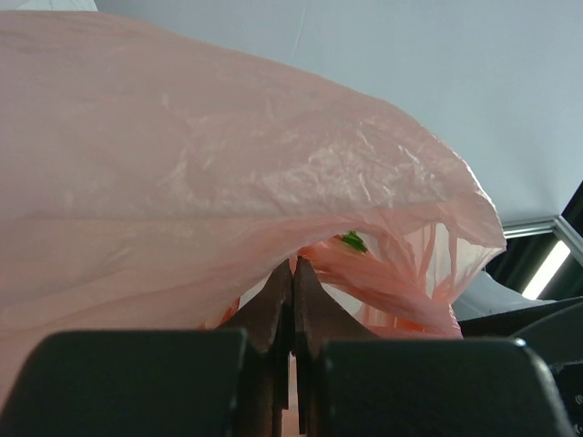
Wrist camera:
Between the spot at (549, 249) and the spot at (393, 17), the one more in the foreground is the spot at (393, 17).
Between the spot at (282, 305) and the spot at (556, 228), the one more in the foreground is the spot at (282, 305).
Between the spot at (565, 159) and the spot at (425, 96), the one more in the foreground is the spot at (425, 96).
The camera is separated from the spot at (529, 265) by 2.873 metres.
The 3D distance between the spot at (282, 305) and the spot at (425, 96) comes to 0.664 metres.
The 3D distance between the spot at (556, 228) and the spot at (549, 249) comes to 2.154 metres.
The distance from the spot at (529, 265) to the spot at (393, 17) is 2.978 metres.
